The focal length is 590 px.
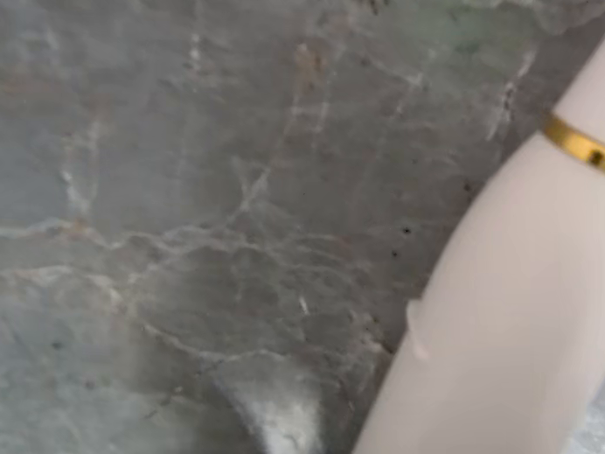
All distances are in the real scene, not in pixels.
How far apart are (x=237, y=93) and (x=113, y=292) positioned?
0.03 m

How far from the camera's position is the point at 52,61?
7.0 centimetres

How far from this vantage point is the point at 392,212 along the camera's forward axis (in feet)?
0.25

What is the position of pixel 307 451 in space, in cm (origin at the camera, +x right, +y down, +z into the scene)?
(0.2, 3.2, 9.4)

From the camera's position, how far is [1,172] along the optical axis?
0.08 meters

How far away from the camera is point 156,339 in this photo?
3.38 inches

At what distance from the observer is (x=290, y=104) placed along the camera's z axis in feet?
0.23

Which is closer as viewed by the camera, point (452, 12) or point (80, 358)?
point (452, 12)

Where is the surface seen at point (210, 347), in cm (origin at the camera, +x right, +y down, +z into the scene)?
(-1.2, 1.5, 8.6)

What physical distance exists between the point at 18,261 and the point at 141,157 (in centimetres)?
2.1

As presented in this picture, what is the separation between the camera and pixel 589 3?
64mm

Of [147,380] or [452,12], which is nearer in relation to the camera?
[452,12]

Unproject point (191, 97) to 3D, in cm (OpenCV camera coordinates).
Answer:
(-1.3, -1.5, 7.2)

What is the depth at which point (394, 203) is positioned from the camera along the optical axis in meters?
0.08

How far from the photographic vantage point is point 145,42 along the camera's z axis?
0.227 feet

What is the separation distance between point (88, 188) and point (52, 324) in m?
0.02

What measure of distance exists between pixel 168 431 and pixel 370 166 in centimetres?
4.8

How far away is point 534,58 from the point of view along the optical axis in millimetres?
68

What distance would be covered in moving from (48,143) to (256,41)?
27mm

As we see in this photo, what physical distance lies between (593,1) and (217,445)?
0.256 feet
